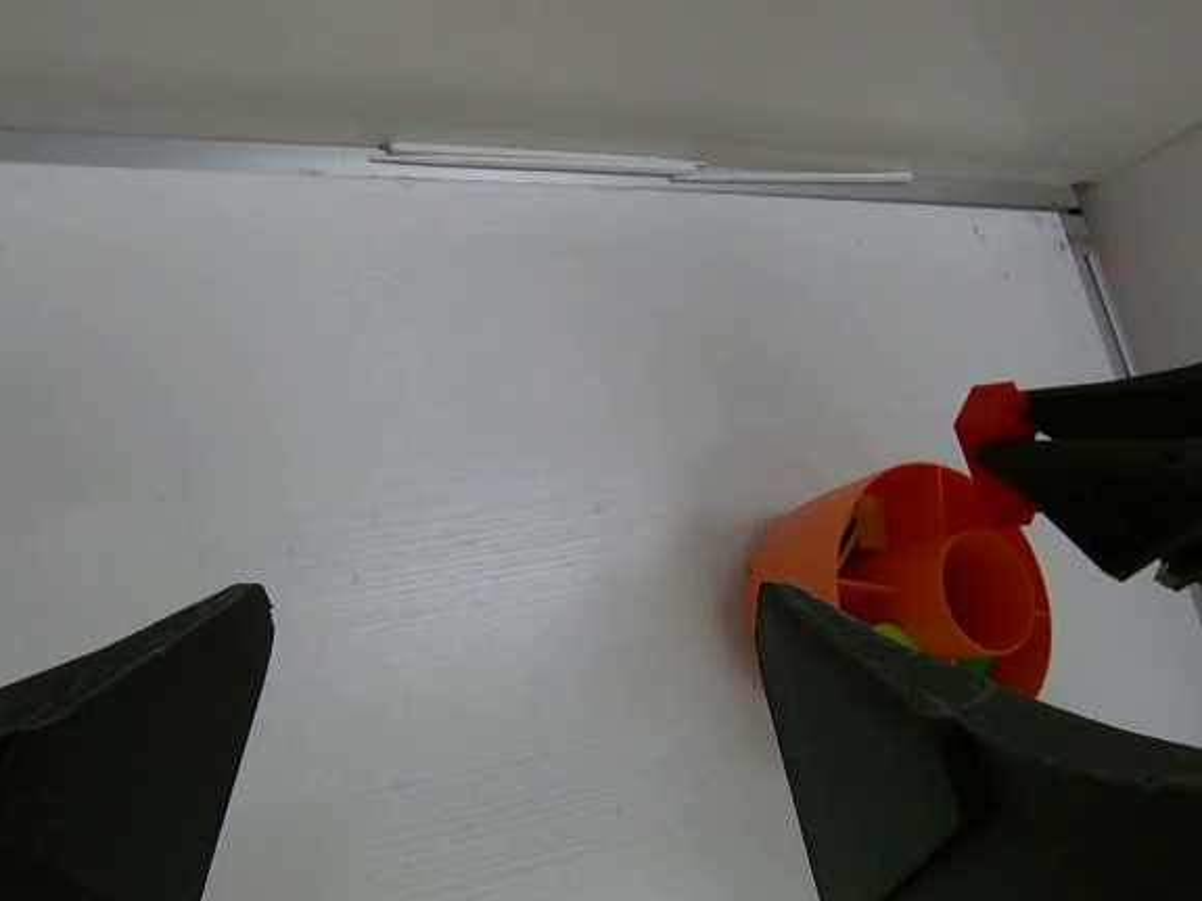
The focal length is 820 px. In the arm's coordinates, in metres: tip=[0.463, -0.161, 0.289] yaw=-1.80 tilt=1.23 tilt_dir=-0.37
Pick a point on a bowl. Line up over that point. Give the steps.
Bowl: at (897, 565)
Spot straight below the gripper: (325, 712)
Gap right in the image: about 0.273 m
Gap up in the image: about 0.073 m
Image right, in the arm's axes = (cos(yaw), sin(yaw)) = (cos(-1.80), sin(-1.80)) = (-0.227, -0.974)
Image up, in the arm's axes = (-sin(yaw), cos(yaw)) = (0.974, -0.227)
Move = gap right * image right + gap up * image up = 0.273 * (-0.227, -0.974) + 0.073 * (0.974, -0.227) = (0.009, -0.282) m
Goal = tip + move = (0.463, -0.161) + (0.009, -0.282) = (0.472, -0.443) m
Distance to move = sqrt(0.009^2 + (-0.282)^2) = 0.282 m
Lined up before the move (within 0.02 m)? 0.282 >= 0.02, so no
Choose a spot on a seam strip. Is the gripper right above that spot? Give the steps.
Seam strip: at (534, 162)
Spot straight below the gripper: (325, 712)
Gap right in the image: about 0.105 m
Gap up in the image: about 0.344 m
Image right, in the arm's axes = (cos(yaw), sin(yaw)) = (cos(-1.80), sin(-1.80)) = (-0.227, -0.974)
Image up, in the arm's axes = (-sin(yaw), cos(yaw)) = (0.974, -0.227)
Move = gap right * image right + gap up * image up = 0.105 * (-0.227, -0.974) + 0.344 * (0.974, -0.227) = (0.311, -0.180) m
Goal = tip + move = (0.463, -0.161) + (0.311, -0.180) = (0.774, -0.341) m
Distance to move = sqrt(0.311^2 + (-0.180)^2) = 0.359 m
Lined up (within 0.02 m)? 0.359 >= 0.02, so no
